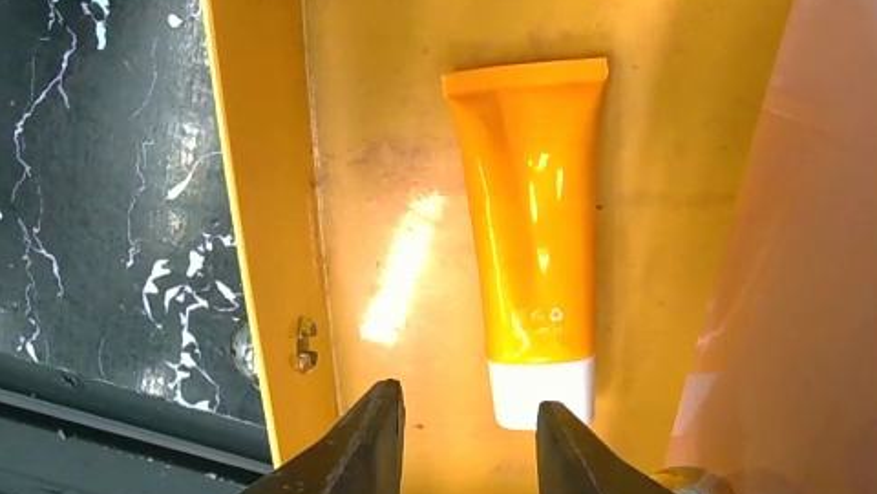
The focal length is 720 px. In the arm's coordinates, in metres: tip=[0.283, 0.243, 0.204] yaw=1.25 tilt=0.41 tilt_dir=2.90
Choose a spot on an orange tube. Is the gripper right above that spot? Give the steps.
Orange tube: pixel (534, 204)
Where the gripper would land: (474, 265)
Offset right in the picture ≈ 0.017 m
Offset up in the picture ≈ 0.021 m
Picture right, in the arm's axes = (cos(yaw), sin(yaw)) = (cos(1.25), sin(1.25)) = (0.315, 0.949)
Picture up, in the arm's axes = (-sin(yaw), cos(yaw)) = (-0.949, 0.315)
Move = offset right × picture right + offset up × picture up = 0.017 × (0.315, 0.949) + 0.021 × (-0.949, 0.315) = (-0.015, 0.023) m
New position = tip + move = (0.283, 0.243) + (-0.015, 0.023) = (0.268, 0.266) m
Distance to move = √((-0.015)² + 0.023²) = 0.027 m
Lined up (within 0.02 m)? 0.027 ≥ 0.02, so no
